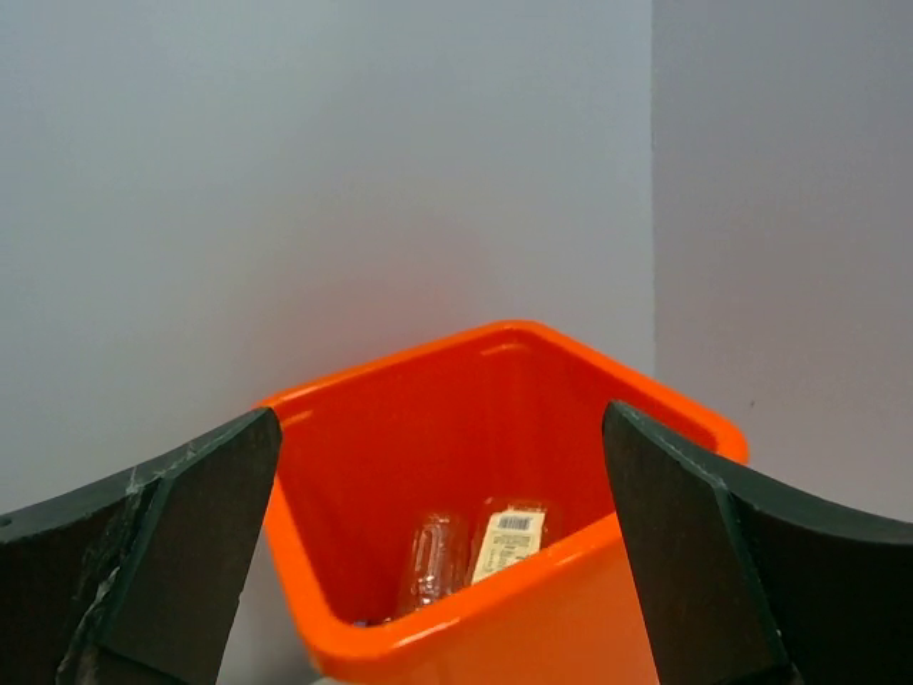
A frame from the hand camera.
How far are the gripper fingertips from the bin at column 471, row 628? Answer in cm. Roughly is fine. -> 17 centimeters
